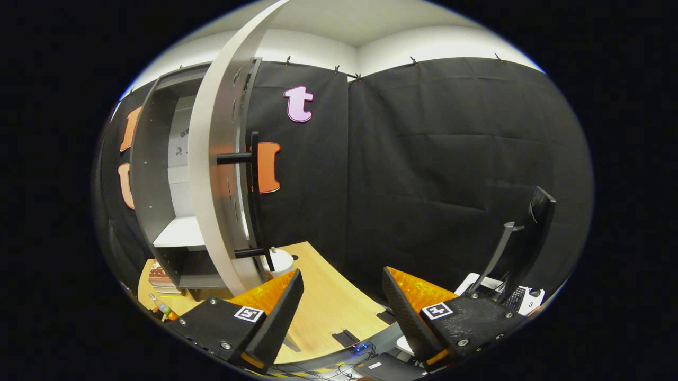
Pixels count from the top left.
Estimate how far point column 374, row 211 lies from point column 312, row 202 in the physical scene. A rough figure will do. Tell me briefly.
roughly 15 inches

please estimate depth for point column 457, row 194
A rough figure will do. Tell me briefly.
Approximately 23 inches.

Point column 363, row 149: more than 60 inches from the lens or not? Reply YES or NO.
NO

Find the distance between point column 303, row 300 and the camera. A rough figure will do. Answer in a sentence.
Point column 303, row 300 sits about 20 inches away.

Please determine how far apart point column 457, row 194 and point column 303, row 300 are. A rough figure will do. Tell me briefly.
30 inches

